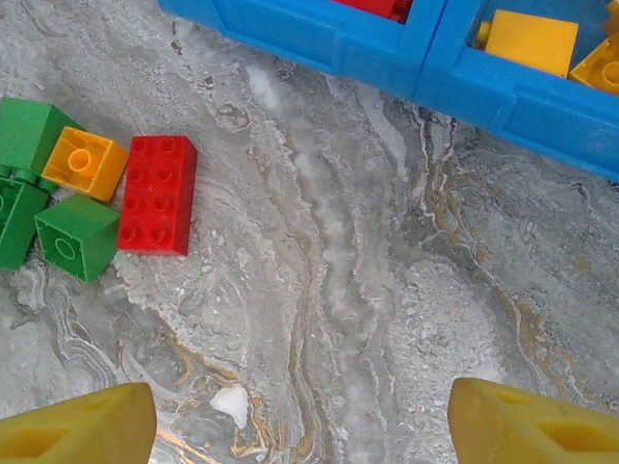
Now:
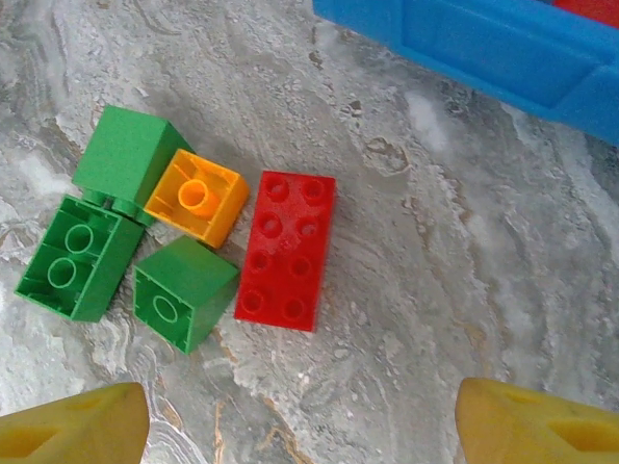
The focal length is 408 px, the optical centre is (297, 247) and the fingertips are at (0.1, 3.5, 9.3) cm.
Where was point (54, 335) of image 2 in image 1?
out of view
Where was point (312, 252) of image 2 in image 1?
[169, 191]
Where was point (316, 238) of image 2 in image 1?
[172, 181]
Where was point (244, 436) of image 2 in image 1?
[139, 339]
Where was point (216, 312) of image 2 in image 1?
[110, 250]
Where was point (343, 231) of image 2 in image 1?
[203, 178]
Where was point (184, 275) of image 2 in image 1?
[76, 220]
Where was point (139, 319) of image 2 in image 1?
[50, 263]
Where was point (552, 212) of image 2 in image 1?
[356, 145]
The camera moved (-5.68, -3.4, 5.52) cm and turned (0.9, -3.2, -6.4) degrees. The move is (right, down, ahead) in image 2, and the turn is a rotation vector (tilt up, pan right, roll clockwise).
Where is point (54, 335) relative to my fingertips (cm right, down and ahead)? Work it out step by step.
In image 1: out of view, so can't triangulate
Estimated depth ≈ 19.0 cm
Right of the camera ≈ -11.5 cm
Down from the camera ≈ 4.2 cm
From the fingertips = (right, down, depth) - fingertips = (-11.5, 4.2, 19.0) - (0.1, 3.5, 9.3) = (-11.6, 0.7, 9.7) cm
If I closed now, would that point be between the fingertips? no
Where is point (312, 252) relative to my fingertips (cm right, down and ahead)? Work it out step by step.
In image 1: (169, 191)
Lens distortion: small
Corrected for the turn = (169, 191) rotated by (-0.9, 3.2, 6.4) degrees = (200, 186)
Shift in x = 200 - 312 = -112 px
Pixels from centre = 200 - 297 = -97 px
Depth = (focal length × move right - pixels from centre × move ahead) / shift = (408 × (-5.68) - (-97) × 5.52) / (-112) = (-2317.44 - (-535.44)) / (-112) = -1782 / (-112) = 15.9 cm
Right of the camera = (x - centre x) × depth / focal length = (312 - 297) × 15.9 / 408 = 0.6 cm
Down from the camera = (y - centre y) × depth / focal length = (252 - 247) × 15.9 / 408 = 0.2 cm
From the fingertips = (right, down, depth) - fingertips = (0.6, 0.2, 15.9) - (0.1, 3.5, 9.3) = (0.5, -3.3, 6.6) cm
If I closed now, would that point be between the fingertips? no
